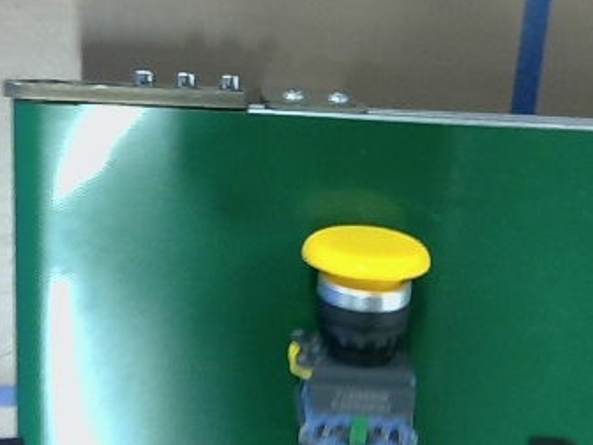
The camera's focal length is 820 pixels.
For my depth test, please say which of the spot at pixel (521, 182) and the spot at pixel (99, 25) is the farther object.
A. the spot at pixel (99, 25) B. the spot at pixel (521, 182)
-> A
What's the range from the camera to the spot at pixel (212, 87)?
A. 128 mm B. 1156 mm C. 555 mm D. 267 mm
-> D
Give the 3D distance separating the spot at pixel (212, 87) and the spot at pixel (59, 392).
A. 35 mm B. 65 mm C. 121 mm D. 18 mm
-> C
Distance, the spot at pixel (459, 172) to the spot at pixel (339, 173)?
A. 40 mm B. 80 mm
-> A
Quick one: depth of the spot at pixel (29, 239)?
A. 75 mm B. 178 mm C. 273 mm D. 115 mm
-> C
